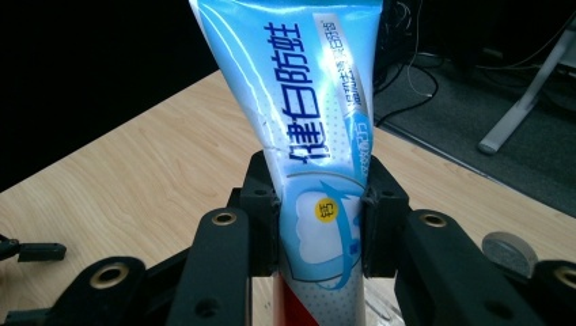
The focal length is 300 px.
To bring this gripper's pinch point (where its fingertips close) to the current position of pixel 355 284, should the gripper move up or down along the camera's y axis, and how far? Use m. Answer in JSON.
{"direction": "down", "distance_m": 0.027}

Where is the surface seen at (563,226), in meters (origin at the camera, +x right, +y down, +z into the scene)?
(0.293, 0.067, 0.312)

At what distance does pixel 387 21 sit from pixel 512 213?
4.739 feet

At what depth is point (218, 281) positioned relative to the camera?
54mm

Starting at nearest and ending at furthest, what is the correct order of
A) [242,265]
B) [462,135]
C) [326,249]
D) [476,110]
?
[242,265]
[326,249]
[462,135]
[476,110]

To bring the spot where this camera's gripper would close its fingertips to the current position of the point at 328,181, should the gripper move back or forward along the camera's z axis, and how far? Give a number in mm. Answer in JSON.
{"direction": "back", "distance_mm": 32}

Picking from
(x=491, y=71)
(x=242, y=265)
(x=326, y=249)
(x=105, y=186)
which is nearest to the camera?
(x=242, y=265)

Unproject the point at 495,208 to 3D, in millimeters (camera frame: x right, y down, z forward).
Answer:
(236, 52, 333)

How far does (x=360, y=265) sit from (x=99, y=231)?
0.380m

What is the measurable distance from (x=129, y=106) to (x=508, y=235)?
798 millimetres

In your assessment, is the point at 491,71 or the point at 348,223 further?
the point at 491,71

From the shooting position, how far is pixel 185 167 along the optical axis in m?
0.422

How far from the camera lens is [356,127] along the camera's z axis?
0.275 feet

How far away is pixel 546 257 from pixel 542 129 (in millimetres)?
1326

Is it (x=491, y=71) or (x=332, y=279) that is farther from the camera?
(x=491, y=71)

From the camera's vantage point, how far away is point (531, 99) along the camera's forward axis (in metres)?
1.286

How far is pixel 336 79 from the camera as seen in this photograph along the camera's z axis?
0.085m

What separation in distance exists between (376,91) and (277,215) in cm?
159.5

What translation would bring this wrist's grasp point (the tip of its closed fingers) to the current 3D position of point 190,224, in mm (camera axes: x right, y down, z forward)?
(-125, 68, 243)

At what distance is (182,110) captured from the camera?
1.690 feet

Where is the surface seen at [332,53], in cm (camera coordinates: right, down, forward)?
(1.3, -3.2, 8.6)

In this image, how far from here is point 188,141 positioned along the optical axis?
1.506ft

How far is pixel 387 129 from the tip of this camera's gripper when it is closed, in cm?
134.5

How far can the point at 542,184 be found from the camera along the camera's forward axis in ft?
3.600

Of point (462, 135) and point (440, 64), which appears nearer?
point (462, 135)

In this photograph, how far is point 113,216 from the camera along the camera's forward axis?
0.375m

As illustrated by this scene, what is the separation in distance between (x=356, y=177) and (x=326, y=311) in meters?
0.038
